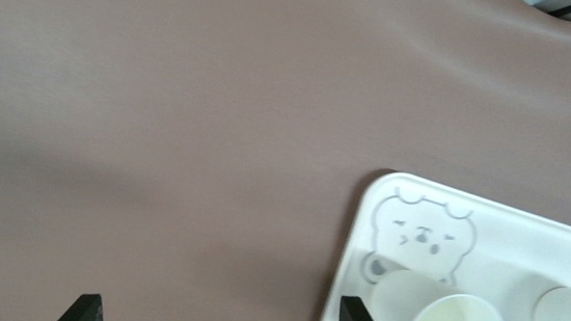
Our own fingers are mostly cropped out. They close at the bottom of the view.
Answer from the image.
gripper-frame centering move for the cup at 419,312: right: 137 mm / down: 55 mm
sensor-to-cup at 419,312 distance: 291 mm
